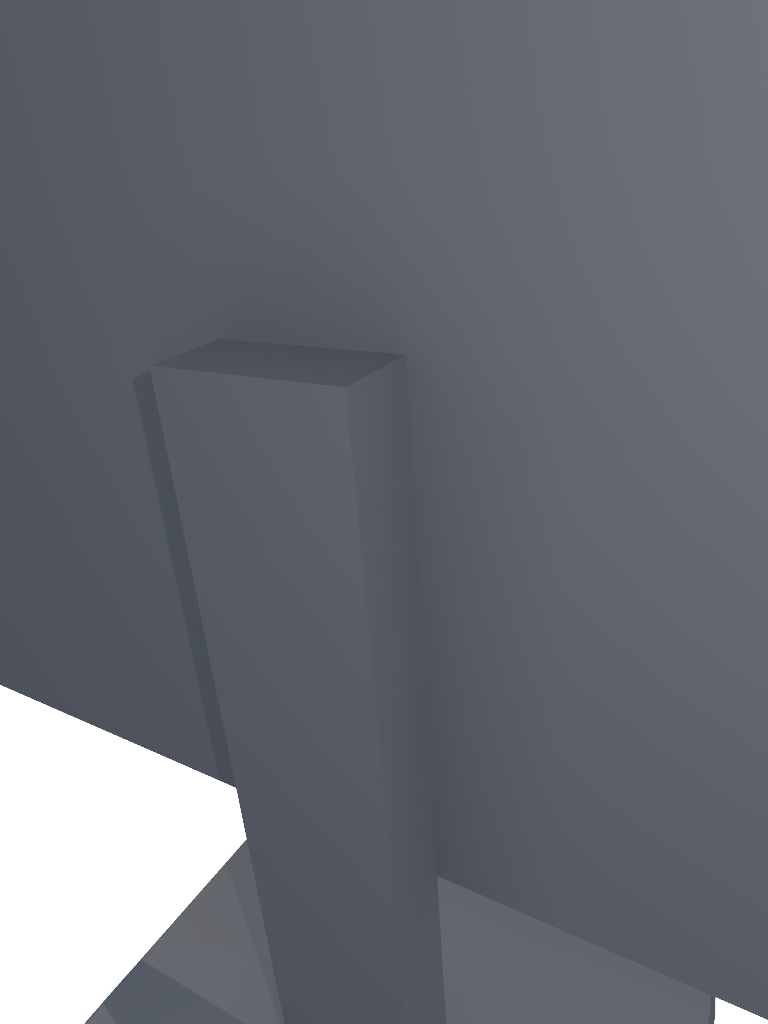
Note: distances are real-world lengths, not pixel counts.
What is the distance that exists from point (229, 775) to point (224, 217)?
199 mm

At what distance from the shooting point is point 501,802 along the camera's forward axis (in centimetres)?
22.6

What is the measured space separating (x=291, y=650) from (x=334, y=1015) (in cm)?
15.5

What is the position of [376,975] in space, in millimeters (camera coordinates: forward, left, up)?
(249, 2, -145)

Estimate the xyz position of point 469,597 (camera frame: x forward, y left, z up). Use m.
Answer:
(0.201, -0.022, -0.022)

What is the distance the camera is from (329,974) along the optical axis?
0.264m

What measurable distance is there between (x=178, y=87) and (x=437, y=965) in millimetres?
272

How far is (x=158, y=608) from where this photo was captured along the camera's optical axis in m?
0.273

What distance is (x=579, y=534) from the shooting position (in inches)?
6.98

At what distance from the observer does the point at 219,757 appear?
293 mm

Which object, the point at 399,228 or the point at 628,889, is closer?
the point at 399,228

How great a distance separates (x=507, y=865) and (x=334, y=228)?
0.184 metres

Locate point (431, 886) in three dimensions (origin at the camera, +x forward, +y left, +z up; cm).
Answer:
(25.0, -1.5, -11.8)

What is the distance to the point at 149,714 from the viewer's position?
306mm

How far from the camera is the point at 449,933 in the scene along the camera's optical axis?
345 millimetres

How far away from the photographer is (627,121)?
138 mm

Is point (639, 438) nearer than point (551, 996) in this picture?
Yes

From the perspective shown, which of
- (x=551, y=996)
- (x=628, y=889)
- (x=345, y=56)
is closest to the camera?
(x=345, y=56)

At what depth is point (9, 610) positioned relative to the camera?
329 millimetres

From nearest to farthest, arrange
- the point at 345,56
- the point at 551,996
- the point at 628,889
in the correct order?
the point at 345,56
the point at 628,889
the point at 551,996

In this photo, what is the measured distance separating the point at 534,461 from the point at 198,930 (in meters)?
0.291
